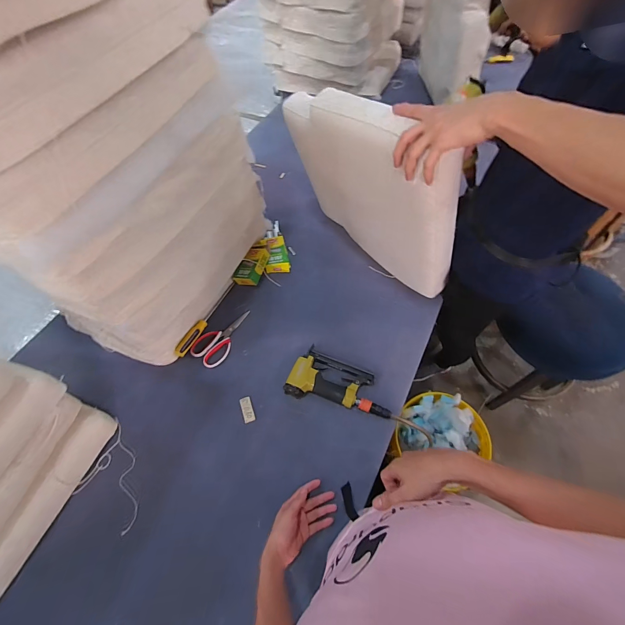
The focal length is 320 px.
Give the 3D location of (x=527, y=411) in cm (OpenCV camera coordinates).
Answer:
(97.1, 44.9, 144.8)

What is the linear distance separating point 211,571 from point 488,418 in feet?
4.380

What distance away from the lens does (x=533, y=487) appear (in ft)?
1.245

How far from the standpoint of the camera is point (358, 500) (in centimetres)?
67.5

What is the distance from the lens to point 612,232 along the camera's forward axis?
1.641 metres

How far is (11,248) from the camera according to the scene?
456 millimetres

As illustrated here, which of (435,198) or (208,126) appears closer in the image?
(435,198)

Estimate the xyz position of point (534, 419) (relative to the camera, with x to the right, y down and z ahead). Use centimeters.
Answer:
(99.5, 47.8, 143.4)

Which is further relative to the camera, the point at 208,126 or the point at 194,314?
the point at 194,314

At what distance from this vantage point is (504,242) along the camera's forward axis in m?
0.700

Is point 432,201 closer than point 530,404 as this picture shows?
Yes

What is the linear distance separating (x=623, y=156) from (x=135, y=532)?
3.262 ft

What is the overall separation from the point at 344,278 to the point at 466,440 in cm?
72.1

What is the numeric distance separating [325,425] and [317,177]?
65.1 centimetres

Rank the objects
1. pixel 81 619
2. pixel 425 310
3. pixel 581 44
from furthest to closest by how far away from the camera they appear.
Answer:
pixel 425 310 → pixel 81 619 → pixel 581 44

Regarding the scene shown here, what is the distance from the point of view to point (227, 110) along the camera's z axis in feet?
2.251

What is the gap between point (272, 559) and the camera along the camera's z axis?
571mm

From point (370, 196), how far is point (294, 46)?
108.9 cm

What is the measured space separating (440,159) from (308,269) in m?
0.553

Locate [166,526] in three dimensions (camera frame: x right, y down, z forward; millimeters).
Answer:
(-305, 448, 671)

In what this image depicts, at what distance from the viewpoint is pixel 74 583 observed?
62.3cm

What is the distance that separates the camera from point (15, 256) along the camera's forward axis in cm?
47.1

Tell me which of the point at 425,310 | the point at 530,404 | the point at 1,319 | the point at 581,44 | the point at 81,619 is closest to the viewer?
the point at 581,44
